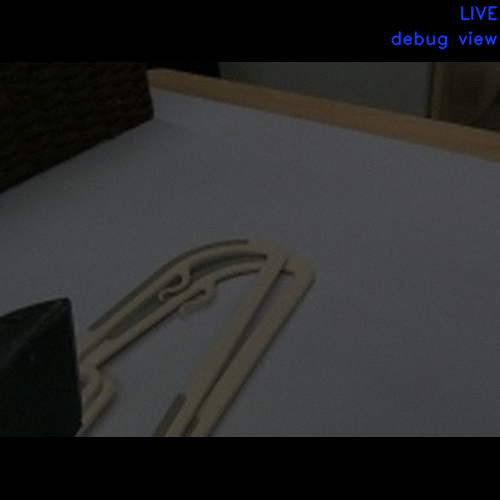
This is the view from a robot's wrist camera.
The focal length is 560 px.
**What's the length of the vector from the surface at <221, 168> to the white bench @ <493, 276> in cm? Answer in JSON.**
{"estimate_cm": 24.2}

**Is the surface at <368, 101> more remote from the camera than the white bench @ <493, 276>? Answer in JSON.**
{"estimate": true}

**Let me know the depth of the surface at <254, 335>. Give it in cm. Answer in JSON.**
{"estimate_cm": 31.1}

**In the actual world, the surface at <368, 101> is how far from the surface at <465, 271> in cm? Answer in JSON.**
{"estimate_cm": 136.2}

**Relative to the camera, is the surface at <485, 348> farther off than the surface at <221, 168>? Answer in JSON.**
{"estimate": false}

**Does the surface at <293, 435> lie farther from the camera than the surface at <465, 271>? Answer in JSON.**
{"estimate": false}

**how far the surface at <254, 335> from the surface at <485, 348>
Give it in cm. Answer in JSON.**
{"estimate_cm": 12.4}

